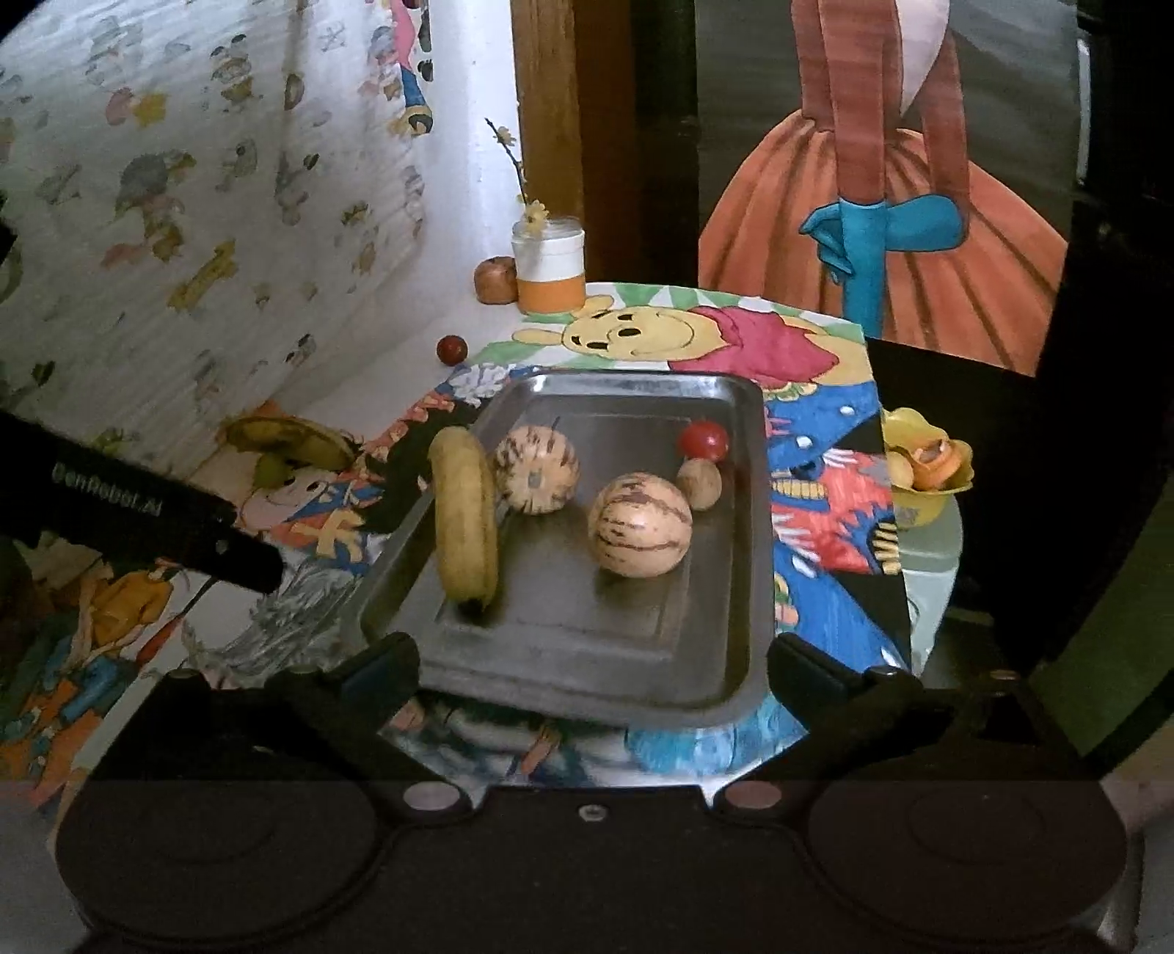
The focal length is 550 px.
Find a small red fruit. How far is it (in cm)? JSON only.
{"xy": [703, 441], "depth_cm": 34.3}
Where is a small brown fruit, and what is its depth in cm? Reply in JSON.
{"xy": [699, 483], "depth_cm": 31.1}
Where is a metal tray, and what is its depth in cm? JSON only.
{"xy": [617, 683], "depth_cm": 23.6}
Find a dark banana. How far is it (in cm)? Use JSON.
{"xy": [290, 437], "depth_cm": 36.6}
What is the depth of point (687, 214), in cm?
77.3
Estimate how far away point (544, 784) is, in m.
0.200
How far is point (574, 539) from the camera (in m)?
0.311
